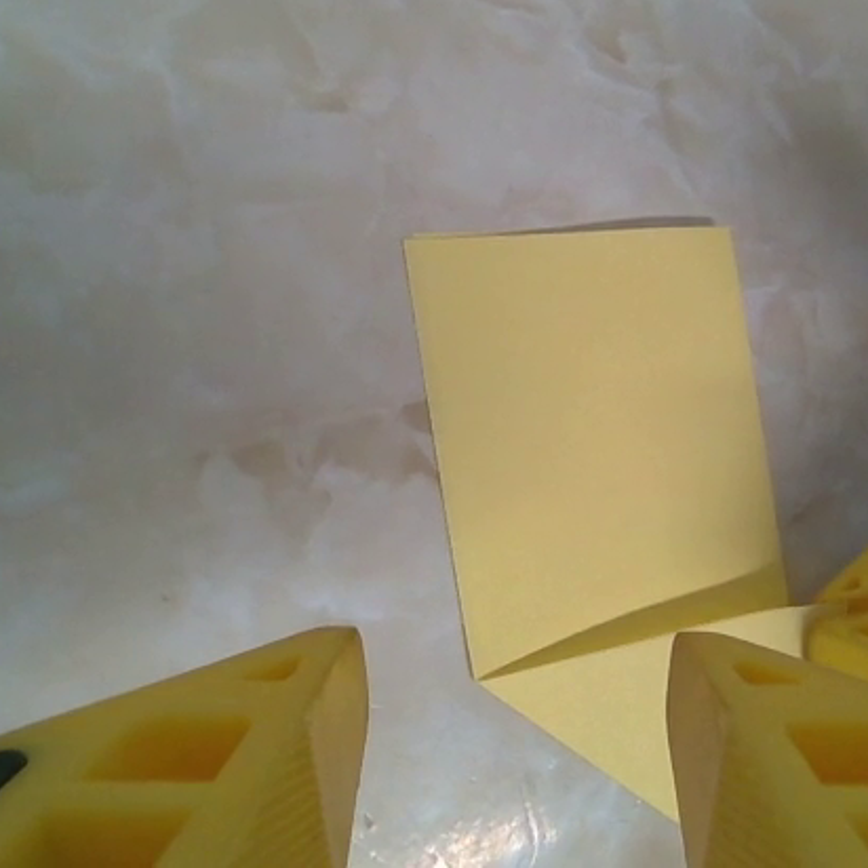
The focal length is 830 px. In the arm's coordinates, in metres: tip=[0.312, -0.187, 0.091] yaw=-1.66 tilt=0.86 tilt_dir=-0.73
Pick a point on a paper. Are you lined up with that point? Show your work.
Paper: pixel (588, 363)
Spot straight below the gripper: (281, 617)
Gap right in the picture ≈ 0.073 m
Gap up in the picture ≈ 0.058 m
Picture right, in the arm's axes = (cos(yaw), sin(yaw)) = (cos(-1.66), sin(-1.66)) = (-0.089, -0.996)
Picture up, in the arm's axes = (-sin(yaw), cos(yaw)) = (0.996, -0.089)
Move = gap right × picture right + gap up × picture up = 0.073 × (-0.089, -0.996) + 0.058 × (0.996, -0.089) = (0.051, -0.078) m
Goal = tip + move = (0.312, -0.187) + (0.051, -0.078) = (0.363, -0.265) m
Length of the move = √(0.051² + (-0.078)²) = 0.093 m
Lined up (within 0.02 m)? 0.093 ≥ 0.02, so no
